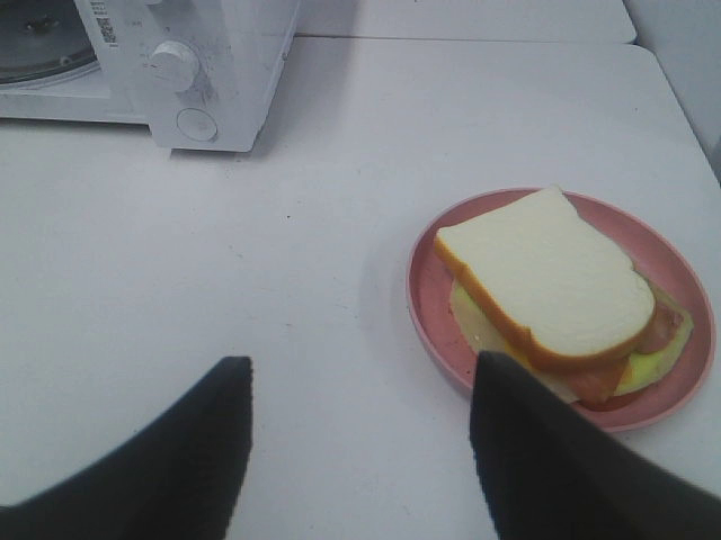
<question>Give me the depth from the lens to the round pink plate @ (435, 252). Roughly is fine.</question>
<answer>0.41m</answer>
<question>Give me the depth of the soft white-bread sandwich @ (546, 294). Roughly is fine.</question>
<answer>0.36m</answer>
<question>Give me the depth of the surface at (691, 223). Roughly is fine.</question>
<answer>0.48m</answer>
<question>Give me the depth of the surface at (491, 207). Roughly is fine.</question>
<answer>0.45m</answer>
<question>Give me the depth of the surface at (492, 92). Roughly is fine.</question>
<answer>0.61m</answer>
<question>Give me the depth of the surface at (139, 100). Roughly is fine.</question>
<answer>0.50m</answer>
